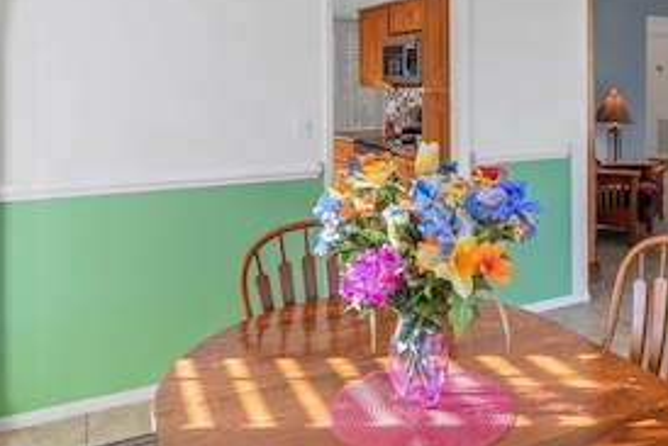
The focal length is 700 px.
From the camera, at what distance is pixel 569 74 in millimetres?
4088

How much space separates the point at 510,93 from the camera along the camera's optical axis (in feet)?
13.0

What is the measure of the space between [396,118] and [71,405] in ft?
13.2

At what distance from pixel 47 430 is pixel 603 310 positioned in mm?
2959

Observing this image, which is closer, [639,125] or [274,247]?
[274,247]

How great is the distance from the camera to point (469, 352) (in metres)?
1.77

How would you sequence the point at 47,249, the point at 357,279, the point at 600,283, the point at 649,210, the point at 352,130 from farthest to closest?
the point at 352,130 > the point at 649,210 > the point at 600,283 > the point at 47,249 > the point at 357,279

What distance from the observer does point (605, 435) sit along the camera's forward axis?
1324mm

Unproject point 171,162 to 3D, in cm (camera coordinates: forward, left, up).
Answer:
(326, 71, 29)

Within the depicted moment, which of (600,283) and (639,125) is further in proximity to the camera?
(639,125)

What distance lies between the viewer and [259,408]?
152 cm

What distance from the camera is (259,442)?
54.9 inches

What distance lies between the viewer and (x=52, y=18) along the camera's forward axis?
9.77 ft

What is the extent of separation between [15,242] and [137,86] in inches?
31.4

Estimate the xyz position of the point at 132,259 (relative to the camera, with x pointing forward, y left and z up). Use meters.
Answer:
(3.26, 0.86, -0.14)

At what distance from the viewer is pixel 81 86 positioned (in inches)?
121

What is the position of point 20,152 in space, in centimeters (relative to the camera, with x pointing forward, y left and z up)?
(304, 126, 31)

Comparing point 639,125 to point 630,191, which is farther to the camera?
point 639,125

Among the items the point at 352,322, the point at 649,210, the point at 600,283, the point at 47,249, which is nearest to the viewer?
the point at 352,322

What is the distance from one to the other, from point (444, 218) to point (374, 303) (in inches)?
8.5

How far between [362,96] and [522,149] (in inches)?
188

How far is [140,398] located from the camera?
3.38 m

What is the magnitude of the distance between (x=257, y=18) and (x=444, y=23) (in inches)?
46.4
